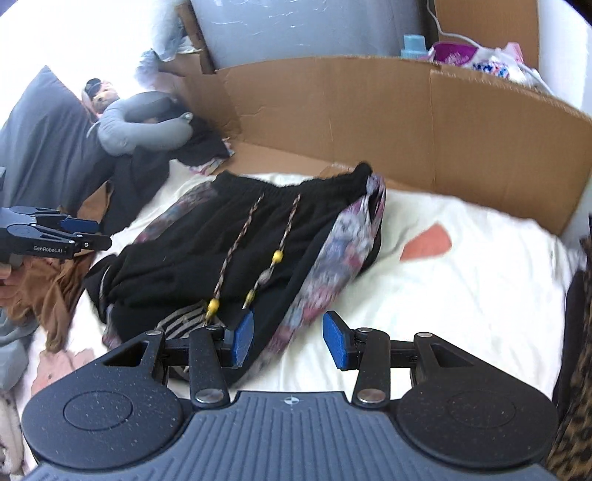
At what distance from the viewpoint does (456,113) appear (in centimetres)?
27.7

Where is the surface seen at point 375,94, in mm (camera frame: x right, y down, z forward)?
(131, -247, 372)

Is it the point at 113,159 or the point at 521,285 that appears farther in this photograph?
the point at 113,159

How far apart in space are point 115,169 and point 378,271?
2.111ft

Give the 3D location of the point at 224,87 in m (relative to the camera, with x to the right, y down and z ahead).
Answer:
(-0.176, -0.416, 0.601)

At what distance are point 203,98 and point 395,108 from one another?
0.549 meters

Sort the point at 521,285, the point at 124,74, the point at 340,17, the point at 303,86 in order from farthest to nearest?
the point at 124,74
the point at 303,86
the point at 340,17
the point at 521,285

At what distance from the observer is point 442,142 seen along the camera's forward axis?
1.100 ft

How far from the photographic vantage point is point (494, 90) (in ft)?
0.690

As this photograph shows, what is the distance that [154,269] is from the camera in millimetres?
337

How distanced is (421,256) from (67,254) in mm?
430

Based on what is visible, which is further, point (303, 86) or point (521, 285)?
point (303, 86)

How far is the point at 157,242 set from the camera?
0.409m

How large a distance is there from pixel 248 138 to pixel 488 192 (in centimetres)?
60.1

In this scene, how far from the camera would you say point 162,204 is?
21.56 inches

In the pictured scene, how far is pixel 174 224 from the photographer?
1.478 feet

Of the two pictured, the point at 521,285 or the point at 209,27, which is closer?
the point at 521,285

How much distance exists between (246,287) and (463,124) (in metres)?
0.354

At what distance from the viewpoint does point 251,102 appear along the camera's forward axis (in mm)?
592

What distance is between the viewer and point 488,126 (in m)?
0.255

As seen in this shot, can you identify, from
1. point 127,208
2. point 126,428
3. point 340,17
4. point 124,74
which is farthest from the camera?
point 124,74

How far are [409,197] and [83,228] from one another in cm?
47.6

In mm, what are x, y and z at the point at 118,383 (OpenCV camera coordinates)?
(-44, 34, 53)
